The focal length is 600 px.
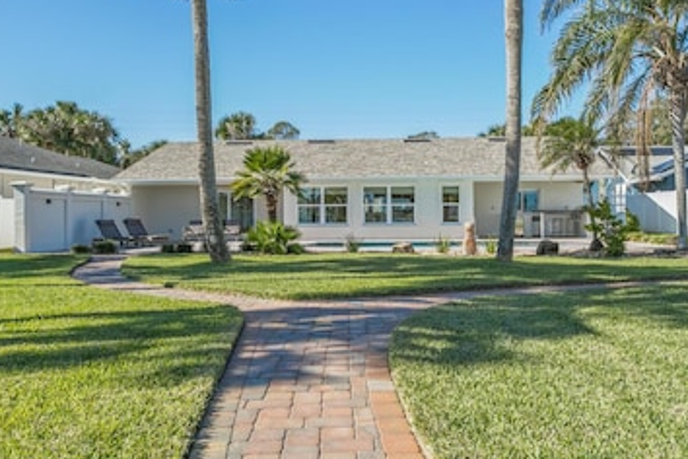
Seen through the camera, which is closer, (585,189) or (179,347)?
(179,347)

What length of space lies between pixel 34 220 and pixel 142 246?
394 centimetres

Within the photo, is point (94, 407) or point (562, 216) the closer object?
point (94, 407)

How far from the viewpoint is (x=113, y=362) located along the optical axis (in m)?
5.18

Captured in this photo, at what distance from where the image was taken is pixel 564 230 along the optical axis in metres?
23.9

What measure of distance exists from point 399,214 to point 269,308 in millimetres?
16854

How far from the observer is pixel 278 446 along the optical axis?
3.63 meters

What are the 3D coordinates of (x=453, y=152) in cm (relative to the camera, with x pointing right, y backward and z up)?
(486, -2583, 339)

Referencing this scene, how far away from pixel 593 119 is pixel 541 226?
7.97 meters

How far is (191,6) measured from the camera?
13.9m

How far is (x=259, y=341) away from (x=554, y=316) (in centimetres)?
348

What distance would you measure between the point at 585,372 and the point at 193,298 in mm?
6169

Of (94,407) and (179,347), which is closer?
(94,407)

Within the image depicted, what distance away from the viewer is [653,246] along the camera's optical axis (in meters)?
18.4

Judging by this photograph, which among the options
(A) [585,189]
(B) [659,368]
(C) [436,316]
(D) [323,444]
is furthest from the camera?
(A) [585,189]

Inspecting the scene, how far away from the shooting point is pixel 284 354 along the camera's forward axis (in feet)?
19.1

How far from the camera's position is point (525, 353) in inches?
208

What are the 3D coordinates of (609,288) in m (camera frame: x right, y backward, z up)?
(4.40, -9.66, -0.97)

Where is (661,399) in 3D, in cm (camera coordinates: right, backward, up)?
(217, -398, -115)

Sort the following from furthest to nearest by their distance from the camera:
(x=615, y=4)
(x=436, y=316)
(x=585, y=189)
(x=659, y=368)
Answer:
1. (x=585, y=189)
2. (x=615, y=4)
3. (x=436, y=316)
4. (x=659, y=368)

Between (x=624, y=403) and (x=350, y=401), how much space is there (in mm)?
1884

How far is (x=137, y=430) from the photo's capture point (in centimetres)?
366

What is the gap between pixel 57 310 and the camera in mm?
7711
